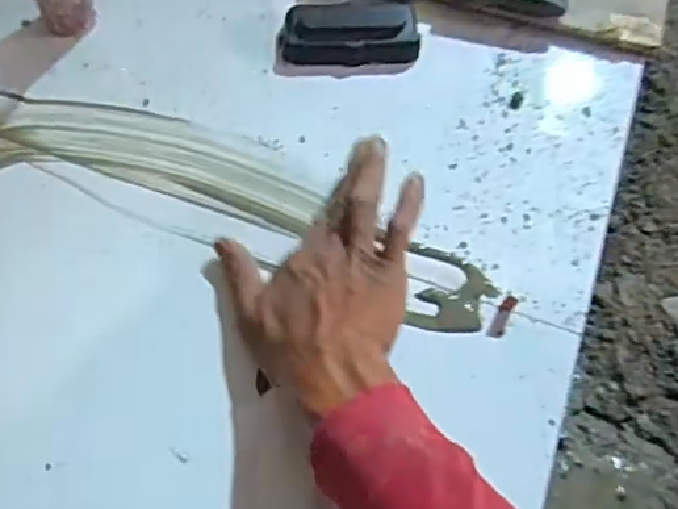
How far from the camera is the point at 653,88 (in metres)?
0.62

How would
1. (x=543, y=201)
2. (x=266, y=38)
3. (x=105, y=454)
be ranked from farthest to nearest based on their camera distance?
1. (x=266, y=38)
2. (x=543, y=201)
3. (x=105, y=454)

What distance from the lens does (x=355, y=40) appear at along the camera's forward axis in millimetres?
576

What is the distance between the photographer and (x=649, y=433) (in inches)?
18.88

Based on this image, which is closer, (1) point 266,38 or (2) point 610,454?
(2) point 610,454

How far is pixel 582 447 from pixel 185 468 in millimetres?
247

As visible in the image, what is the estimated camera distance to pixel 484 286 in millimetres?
506

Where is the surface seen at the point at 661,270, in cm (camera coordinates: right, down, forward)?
(23.7, 1.2, 54.6)

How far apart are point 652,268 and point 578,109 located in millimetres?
133

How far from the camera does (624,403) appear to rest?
488mm

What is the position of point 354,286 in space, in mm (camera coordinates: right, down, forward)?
(9, 19, 445)

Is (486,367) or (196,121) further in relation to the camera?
(196,121)

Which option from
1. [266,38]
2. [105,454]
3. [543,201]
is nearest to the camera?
[105,454]

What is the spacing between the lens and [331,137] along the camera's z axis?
556 millimetres

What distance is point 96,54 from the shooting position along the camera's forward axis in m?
0.58

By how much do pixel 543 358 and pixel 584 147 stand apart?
6.80 inches

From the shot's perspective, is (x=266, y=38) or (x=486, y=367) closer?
(x=486, y=367)

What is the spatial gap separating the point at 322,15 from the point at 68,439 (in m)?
0.36

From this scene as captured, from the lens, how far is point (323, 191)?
0.53 meters

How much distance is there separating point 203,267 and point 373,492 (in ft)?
0.72

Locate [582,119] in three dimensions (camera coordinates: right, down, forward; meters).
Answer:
(0.187, -0.104, 0.569)

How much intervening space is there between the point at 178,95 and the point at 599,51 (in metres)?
0.34

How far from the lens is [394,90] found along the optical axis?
0.58 meters
